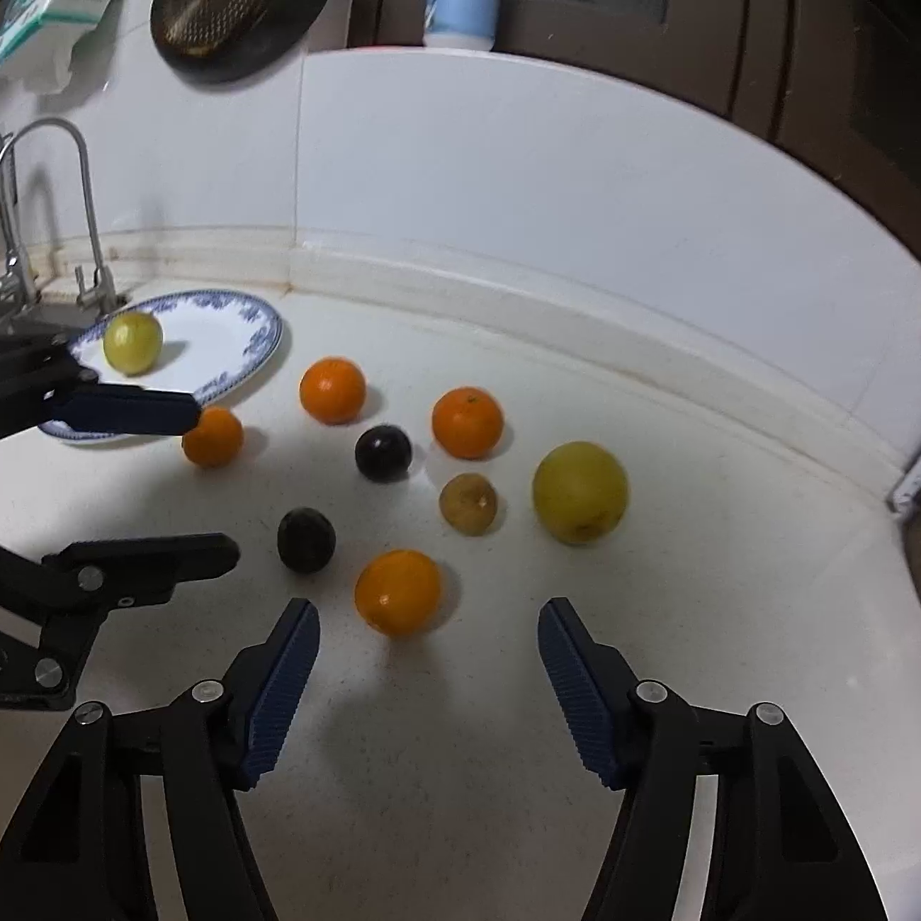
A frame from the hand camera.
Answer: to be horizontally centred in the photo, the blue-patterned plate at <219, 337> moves right.
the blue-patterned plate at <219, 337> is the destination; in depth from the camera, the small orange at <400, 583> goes farther
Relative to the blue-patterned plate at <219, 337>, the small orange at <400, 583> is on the right in the image.
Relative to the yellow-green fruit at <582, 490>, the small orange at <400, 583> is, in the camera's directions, 3.2 inches left, 1.4 inches down and 1.2 inches back.
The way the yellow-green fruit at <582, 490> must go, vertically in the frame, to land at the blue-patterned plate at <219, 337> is up.
